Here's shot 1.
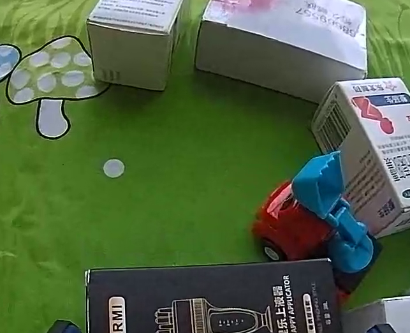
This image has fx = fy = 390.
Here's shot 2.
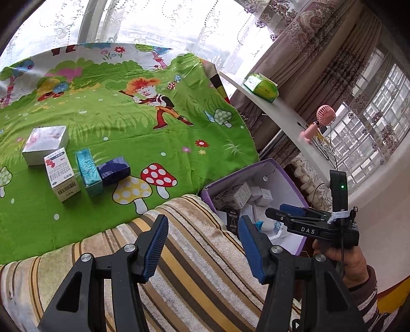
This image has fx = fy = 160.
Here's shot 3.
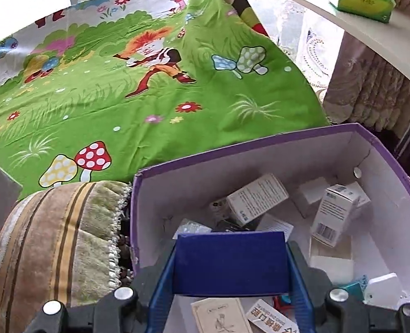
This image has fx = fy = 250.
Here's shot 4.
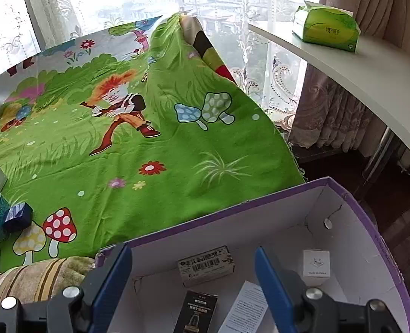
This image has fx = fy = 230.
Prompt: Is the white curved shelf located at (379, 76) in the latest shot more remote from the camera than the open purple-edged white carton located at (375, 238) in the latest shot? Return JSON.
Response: {"value": true}

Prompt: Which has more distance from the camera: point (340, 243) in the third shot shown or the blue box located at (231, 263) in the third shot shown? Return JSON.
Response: {"value": "point (340, 243) in the third shot shown"}

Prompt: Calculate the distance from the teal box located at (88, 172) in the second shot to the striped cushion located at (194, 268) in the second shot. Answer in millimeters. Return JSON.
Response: {"value_mm": 186}

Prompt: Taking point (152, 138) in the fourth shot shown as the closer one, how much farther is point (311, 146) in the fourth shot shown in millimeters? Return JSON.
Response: {"value_mm": 698}

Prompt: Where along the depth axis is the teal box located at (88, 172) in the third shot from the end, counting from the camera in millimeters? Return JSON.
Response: {"value_mm": 182}

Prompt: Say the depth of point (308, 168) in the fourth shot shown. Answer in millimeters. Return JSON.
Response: {"value_mm": 1057}

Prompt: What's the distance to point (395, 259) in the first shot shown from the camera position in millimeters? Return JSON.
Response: {"value_mm": 172}

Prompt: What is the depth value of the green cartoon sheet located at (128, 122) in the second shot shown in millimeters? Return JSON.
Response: {"value_mm": 315}

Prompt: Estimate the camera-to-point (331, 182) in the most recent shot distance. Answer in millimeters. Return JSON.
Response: {"value_mm": 266}

